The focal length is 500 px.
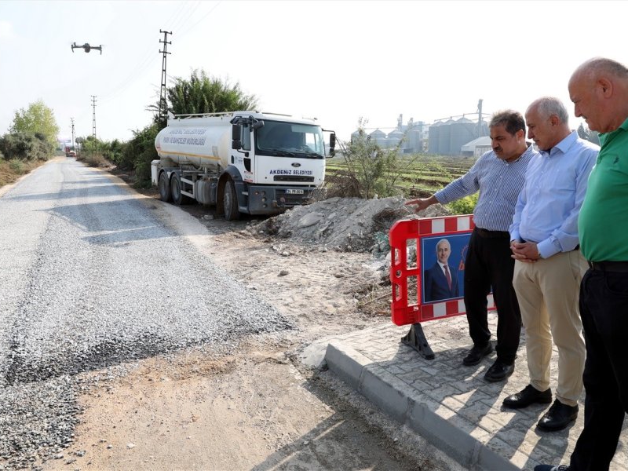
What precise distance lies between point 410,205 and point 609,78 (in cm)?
244

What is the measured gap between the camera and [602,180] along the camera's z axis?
2257mm

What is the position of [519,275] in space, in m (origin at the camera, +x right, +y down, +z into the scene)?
(1.38, 0.27, 3.34)

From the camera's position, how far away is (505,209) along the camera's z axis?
12.2 ft

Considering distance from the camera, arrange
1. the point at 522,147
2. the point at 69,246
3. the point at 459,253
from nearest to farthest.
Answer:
the point at 522,147 < the point at 459,253 < the point at 69,246

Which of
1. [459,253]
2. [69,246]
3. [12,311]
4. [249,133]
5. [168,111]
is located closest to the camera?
[459,253]

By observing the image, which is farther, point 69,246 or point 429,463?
point 69,246

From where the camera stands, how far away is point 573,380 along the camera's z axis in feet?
10.3

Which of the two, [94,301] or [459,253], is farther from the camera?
[94,301]

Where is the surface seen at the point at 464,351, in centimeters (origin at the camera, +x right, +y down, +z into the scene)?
(139, 107, 457)

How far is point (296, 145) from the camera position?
13.5 m

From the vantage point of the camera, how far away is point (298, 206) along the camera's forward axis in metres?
13.3

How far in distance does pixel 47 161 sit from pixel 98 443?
80.4 meters

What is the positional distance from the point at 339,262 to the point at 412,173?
5497 millimetres

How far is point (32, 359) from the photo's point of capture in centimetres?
466

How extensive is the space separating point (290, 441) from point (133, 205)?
15790mm

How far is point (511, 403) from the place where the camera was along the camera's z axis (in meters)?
3.45

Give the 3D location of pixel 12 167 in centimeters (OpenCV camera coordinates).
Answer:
(-2425, -546, 4002)

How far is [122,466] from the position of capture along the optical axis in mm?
3213

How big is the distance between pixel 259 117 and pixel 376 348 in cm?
981

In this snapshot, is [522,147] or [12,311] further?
[12,311]

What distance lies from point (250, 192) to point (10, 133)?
61804mm

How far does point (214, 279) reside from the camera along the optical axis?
302 inches
